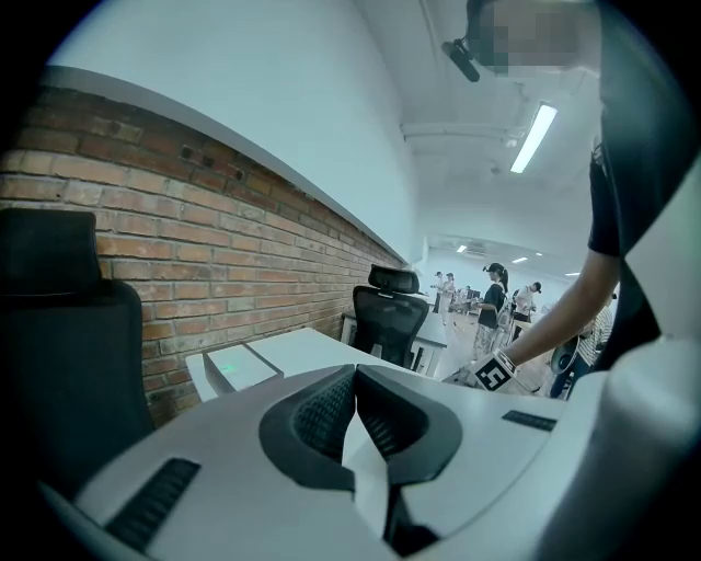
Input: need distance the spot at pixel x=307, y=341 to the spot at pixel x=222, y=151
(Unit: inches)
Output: About 32.6 in, straight-line.
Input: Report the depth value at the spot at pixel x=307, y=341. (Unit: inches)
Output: 29.1 in from the camera.
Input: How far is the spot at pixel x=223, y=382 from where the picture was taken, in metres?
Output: 0.274 m.
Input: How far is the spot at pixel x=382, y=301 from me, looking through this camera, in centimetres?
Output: Looks like 104.6 cm.
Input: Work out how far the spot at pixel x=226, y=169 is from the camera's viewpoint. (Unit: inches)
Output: It's about 16.2 in away.
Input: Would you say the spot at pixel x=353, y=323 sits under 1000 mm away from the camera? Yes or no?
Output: No
